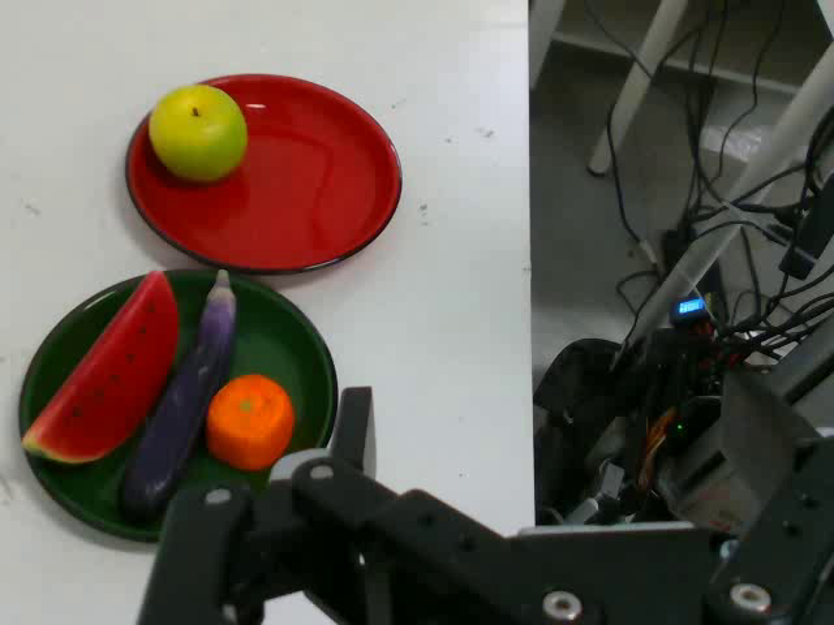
To place the dark green plate at (x=279, y=345) at the watermelon slice, the robot would have to move it horizontally to the left in the image.
Given the location of the purple eggplant at (x=154, y=472), the move that brings the dark green plate at (x=279, y=345) there in camera terms is 66mm left, 81mm down and 103mm back.
